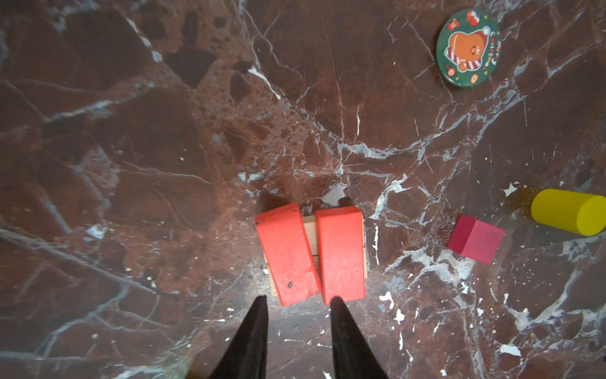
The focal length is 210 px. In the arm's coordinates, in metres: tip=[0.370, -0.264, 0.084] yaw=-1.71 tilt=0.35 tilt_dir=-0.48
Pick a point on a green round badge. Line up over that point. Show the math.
Green round badge: at (468, 49)
Going straight down, the gripper lands at: (291, 260)
Error right in the picture ≈ 0.130 m
Error up in the picture ≈ 0.134 m
Picture right, in the arm's axes = (cos(yaw), sin(yaw)) = (cos(-1.71), sin(-1.71)) = (-0.139, -0.990)
Picture up, in the arm's axes = (-sin(yaw), cos(yaw)) = (0.990, -0.139)
Move = error right × picture right + error up × picture up = 0.130 × (-0.139, -0.990) + 0.134 × (0.990, -0.139) = (0.115, -0.147) m
New position = tip + move = (0.370, -0.264) + (0.115, -0.147) = (0.485, -0.411) m
Length of the move = √(0.115² + (-0.147)²) = 0.187 m
Already lined up (within 0.02 m)? 0.187 ≥ 0.02, so no
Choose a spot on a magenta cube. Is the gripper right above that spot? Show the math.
Magenta cube: at (476, 237)
Going straight down, the gripper lands at: (291, 260)
Error right in the picture ≈ 0.151 m
Error up in the picture ≈ 0.003 m
Picture right, in the arm's axes = (cos(yaw), sin(yaw)) = (cos(-1.71), sin(-1.71)) = (-0.139, -0.990)
Picture up, in the arm's axes = (-sin(yaw), cos(yaw)) = (0.990, -0.139)
Move = error right × picture right + error up × picture up = 0.151 × (-0.139, -0.990) + 0.003 × (0.990, -0.139) = (-0.018, -0.150) m
New position = tip + move = (0.370, -0.264) + (-0.018, -0.150) = (0.352, -0.414) m
Length of the move = √((-0.018)² + (-0.150)²) = 0.151 m
Lined up (within 0.02 m)? 0.151 ≥ 0.02, so no
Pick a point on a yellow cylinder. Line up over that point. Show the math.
Yellow cylinder: at (550, 211)
Going straight down, the gripper lands at: (291, 260)
Error right in the picture ≈ 0.218 m
Error up in the picture ≈ 0.020 m
Picture right, in the arm's axes = (cos(yaw), sin(yaw)) = (cos(-1.71), sin(-1.71)) = (-0.139, -0.990)
Picture up, in the arm's axes = (-sin(yaw), cos(yaw)) = (0.990, -0.139)
Move = error right × picture right + error up × picture up = 0.218 × (-0.139, -0.990) + 0.020 × (0.990, -0.139) = (-0.011, -0.219) m
New position = tip + move = (0.370, -0.264) + (-0.011, -0.219) = (0.359, -0.483) m
Length of the move = √((-0.011)² + (-0.219)²) = 0.219 m
Already lined up (within 0.02 m)? 0.219 ≥ 0.02, so no
